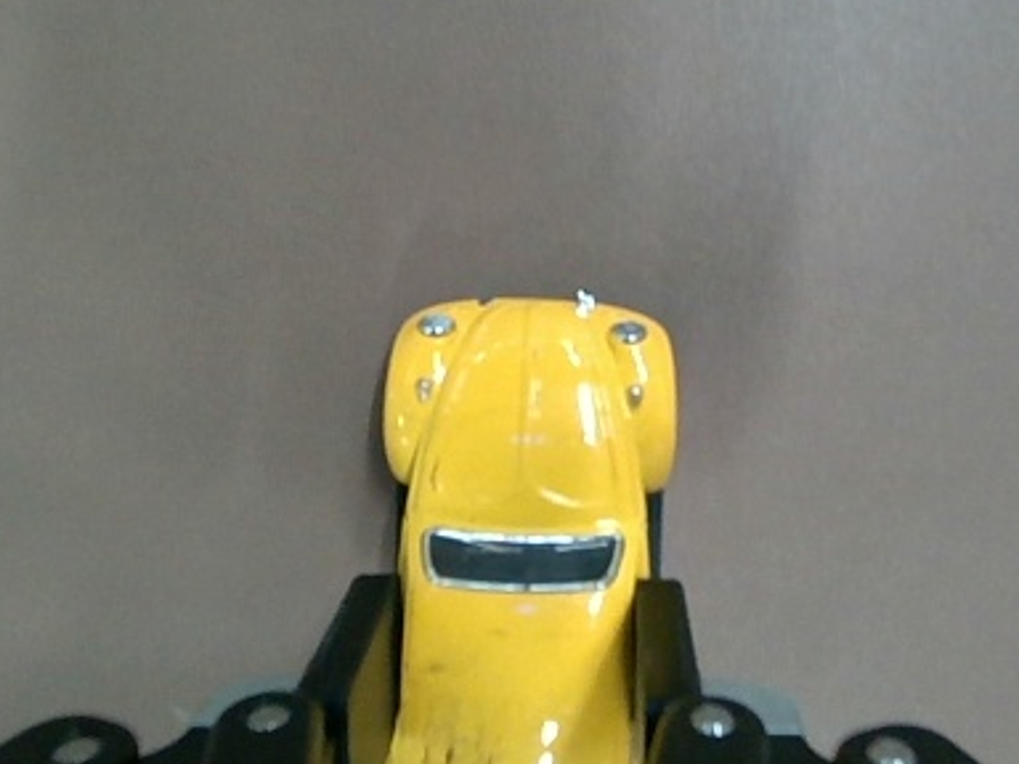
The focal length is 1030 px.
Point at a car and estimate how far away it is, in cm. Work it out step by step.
Pixel: (521, 606)
Opposite edges: (399, 592), (638, 596)
Apparent span = √((638 - 399)² + (596 - 592)²) = 239 px
Actual span ≈ 3.4 cm
Depth = focal length · actual span / apparent span = 1030 · 3.4 / 239 = 14.7 cm
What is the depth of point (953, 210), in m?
0.186
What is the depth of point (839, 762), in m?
0.108
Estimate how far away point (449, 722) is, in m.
0.142
